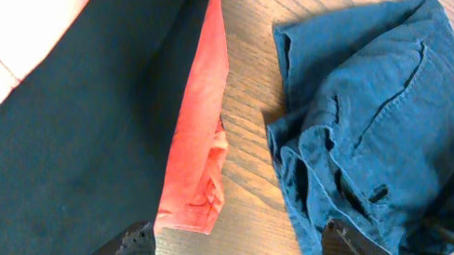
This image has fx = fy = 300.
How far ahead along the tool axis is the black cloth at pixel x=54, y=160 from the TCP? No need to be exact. 103 millimeters
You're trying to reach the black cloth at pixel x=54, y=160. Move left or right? left
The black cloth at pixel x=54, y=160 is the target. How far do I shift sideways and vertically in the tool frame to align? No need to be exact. left: 126 millimeters and down: 38 millimeters
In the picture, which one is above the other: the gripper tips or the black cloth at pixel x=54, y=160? the black cloth at pixel x=54, y=160
